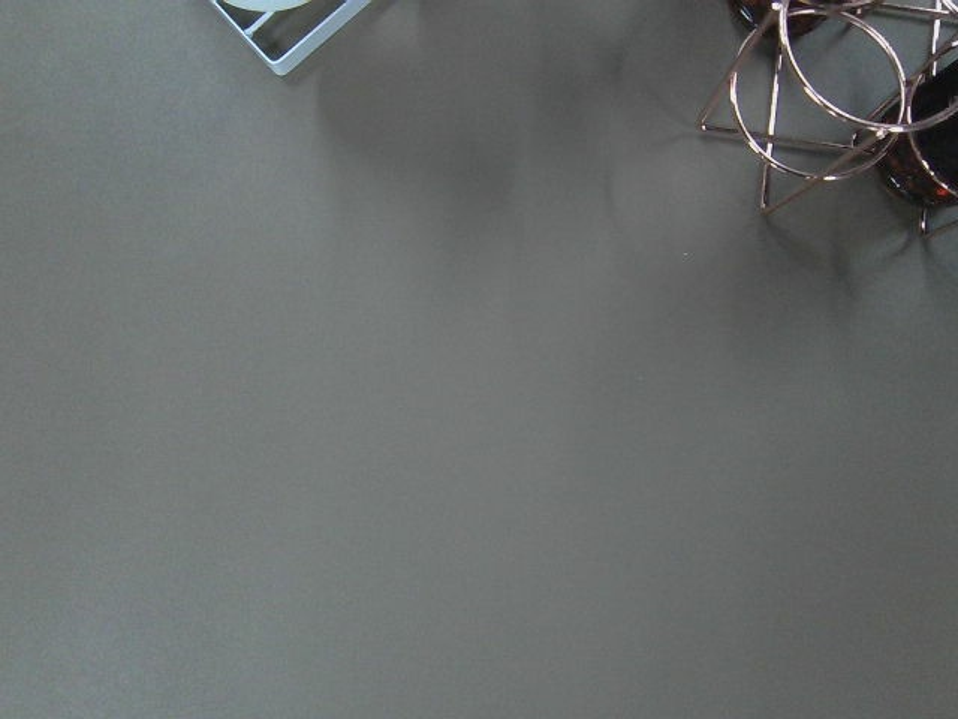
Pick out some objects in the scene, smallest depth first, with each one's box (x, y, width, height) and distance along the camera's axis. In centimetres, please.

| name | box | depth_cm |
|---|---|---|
| dark glass bottle | [877, 61, 81, 147] | 34.7 |
| white plastic rack | [210, 0, 161, 75] | 39.2 |

